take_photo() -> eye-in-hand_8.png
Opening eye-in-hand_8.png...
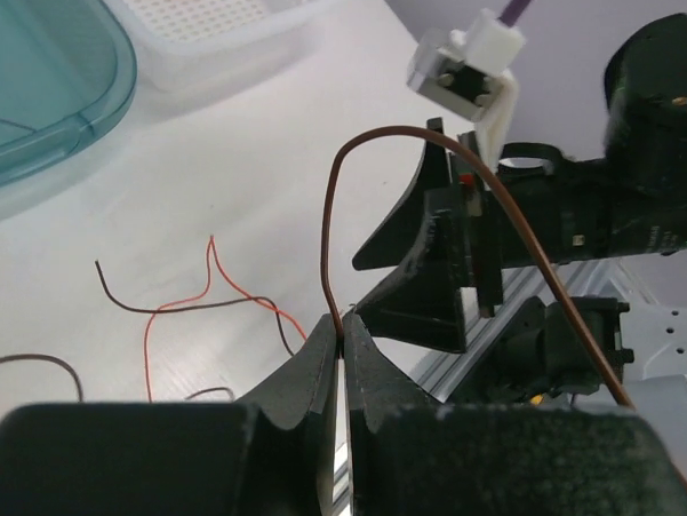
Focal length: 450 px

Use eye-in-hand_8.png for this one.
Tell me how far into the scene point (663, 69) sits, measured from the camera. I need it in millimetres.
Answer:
Estimated at 179 mm.
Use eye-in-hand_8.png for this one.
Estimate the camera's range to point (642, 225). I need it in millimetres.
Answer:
Around 227 mm.
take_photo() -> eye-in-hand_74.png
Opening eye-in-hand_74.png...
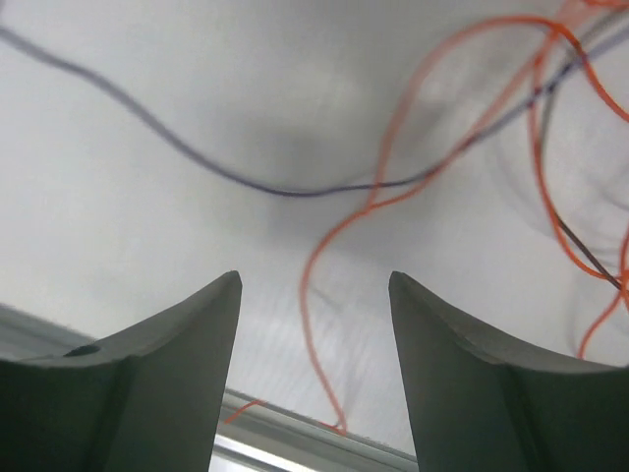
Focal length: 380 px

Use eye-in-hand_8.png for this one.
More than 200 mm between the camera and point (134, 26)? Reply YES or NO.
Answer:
YES
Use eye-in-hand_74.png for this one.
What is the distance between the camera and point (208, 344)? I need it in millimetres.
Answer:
Point (208, 344) sits about 110 mm away.
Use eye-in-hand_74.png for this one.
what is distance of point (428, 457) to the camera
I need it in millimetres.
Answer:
That's 102 mm.
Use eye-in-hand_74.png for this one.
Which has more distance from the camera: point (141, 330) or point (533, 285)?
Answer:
Looks like point (533, 285).
